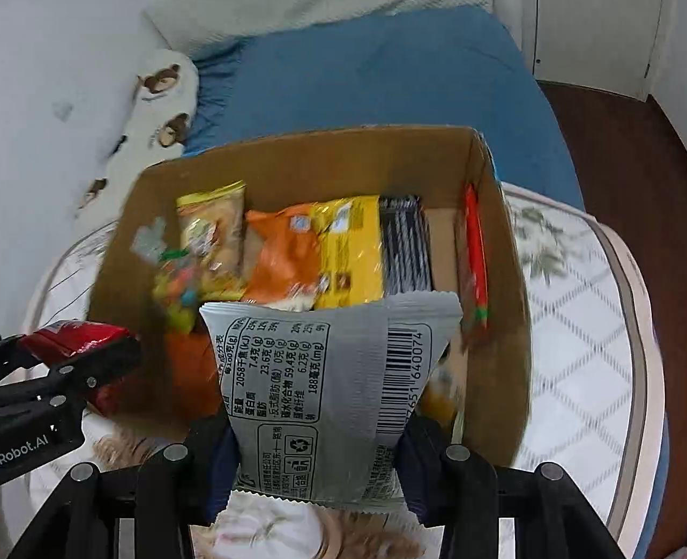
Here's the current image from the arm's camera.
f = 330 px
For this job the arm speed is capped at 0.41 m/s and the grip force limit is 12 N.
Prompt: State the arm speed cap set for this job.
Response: 0.41 m/s

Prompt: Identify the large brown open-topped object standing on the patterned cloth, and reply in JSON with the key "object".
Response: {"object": "cardboard box"}

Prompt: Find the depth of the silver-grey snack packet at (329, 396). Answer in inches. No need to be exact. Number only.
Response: 4

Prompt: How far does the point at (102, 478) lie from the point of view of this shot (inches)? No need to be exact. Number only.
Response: 2

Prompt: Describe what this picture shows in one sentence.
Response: A robot gripper holds a silver-grey packet printed with Chinese text and a barcode in front of an open cardboard box of colourful packets, with a blue-covered bed behind it.

